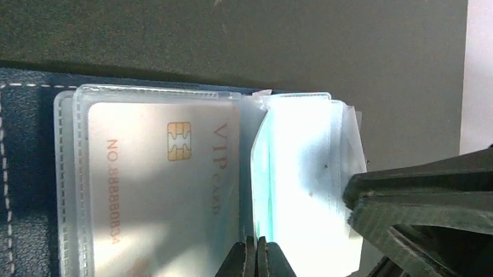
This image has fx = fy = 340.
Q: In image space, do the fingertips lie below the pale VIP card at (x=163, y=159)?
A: yes
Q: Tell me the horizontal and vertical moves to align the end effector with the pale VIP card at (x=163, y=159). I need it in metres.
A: left 0.026, then up 0.026
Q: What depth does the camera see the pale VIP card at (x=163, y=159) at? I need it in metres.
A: 0.094
